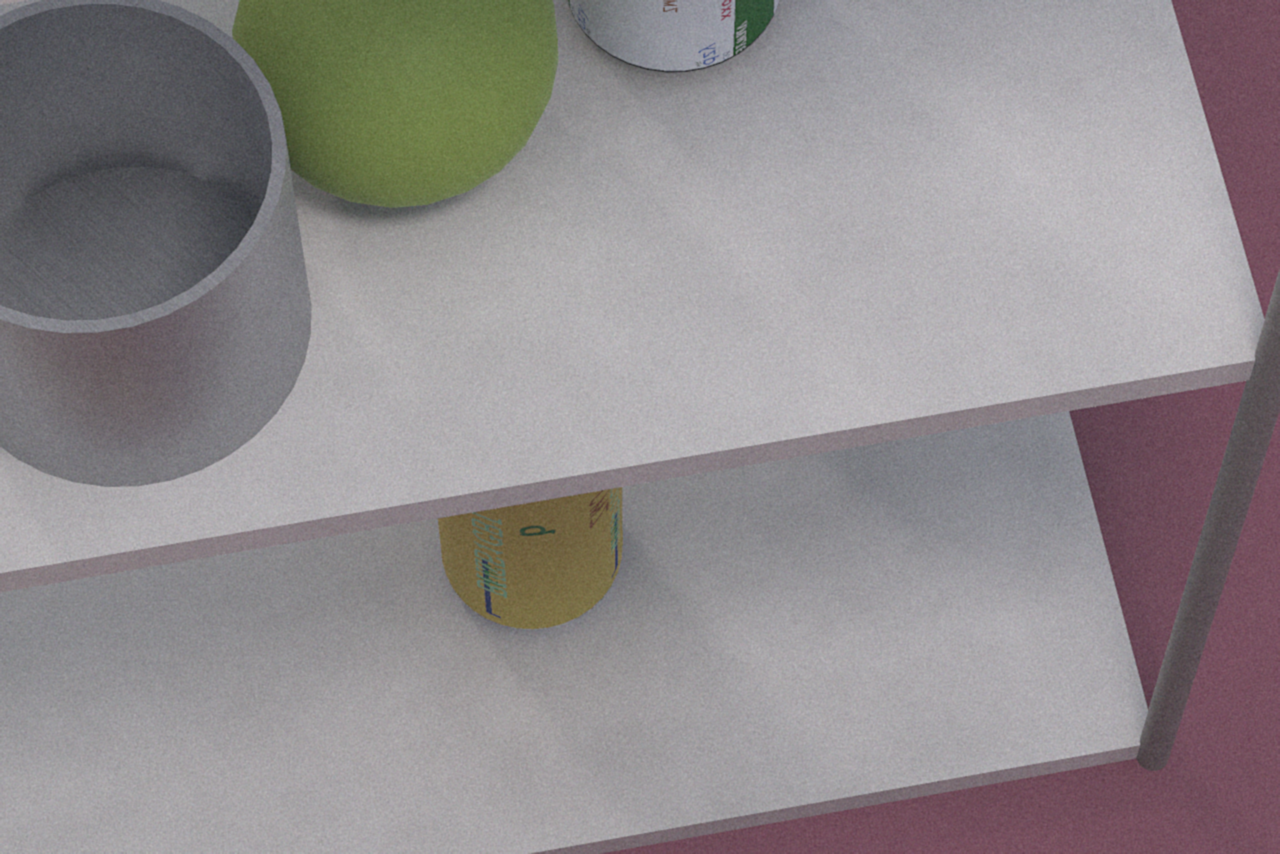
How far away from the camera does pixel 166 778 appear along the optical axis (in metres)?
1.143

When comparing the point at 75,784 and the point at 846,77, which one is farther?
the point at 75,784

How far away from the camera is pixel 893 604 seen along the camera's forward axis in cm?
116.7

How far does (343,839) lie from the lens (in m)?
1.135

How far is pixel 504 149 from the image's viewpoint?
3.014 ft

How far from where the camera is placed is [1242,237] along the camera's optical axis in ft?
4.047

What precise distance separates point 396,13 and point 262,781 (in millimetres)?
319

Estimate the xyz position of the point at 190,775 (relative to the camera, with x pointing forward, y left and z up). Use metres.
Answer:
(1.143, 0.128, -0.100)

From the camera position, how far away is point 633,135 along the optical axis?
3.151 ft

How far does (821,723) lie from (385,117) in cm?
31.5

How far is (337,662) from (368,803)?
4.5 cm

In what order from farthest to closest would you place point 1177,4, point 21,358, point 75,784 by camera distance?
point 1177,4 → point 75,784 → point 21,358

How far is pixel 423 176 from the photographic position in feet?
2.990

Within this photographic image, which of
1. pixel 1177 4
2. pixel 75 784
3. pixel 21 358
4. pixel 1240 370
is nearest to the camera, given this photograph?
pixel 21 358

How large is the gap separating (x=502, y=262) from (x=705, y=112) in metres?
0.063

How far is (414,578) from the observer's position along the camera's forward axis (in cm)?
117.1

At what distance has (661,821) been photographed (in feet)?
3.731

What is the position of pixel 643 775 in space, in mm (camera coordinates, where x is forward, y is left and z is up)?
(1143, -1, -100)

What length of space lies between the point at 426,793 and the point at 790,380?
0.258 metres

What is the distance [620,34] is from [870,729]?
0.903ft

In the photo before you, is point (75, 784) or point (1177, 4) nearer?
point (75, 784)

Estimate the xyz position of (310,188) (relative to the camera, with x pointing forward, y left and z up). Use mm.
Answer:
(954, 78, 57)

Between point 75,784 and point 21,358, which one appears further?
point 75,784
